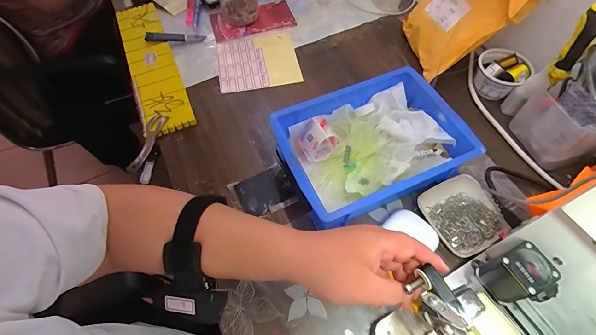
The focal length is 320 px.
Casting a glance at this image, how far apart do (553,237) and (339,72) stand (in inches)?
16.80

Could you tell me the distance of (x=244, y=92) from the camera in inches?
22.90

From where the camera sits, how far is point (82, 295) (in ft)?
1.397

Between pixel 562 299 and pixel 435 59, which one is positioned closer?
pixel 562 299

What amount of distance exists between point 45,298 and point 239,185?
0.861ft

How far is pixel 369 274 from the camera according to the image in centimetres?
27.3

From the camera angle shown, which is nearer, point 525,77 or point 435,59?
point 525,77

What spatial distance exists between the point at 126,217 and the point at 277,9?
54.7 centimetres

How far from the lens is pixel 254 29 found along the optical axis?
2.179 feet

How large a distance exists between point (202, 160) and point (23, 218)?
0.268 metres

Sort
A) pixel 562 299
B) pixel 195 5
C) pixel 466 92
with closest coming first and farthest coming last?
pixel 562 299 < pixel 466 92 < pixel 195 5

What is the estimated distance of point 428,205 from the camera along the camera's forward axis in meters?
0.446

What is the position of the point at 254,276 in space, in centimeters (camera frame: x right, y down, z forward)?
(-4.2, 10.5, 30.9)

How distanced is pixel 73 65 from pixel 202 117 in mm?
445

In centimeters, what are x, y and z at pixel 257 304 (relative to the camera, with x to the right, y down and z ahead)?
(-4.9, 16.8, 39.3)

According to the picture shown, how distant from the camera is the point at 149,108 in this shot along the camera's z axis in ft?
1.805

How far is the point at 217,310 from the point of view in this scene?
320mm

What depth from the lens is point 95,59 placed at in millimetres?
784

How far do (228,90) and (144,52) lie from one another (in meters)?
0.211

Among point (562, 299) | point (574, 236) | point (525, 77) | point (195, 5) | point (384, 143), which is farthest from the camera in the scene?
point (195, 5)

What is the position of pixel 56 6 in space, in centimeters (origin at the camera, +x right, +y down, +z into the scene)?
(-55.8, -37.3, 74.3)

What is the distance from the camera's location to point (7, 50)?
2.417ft

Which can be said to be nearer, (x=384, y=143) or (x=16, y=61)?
(x=384, y=143)
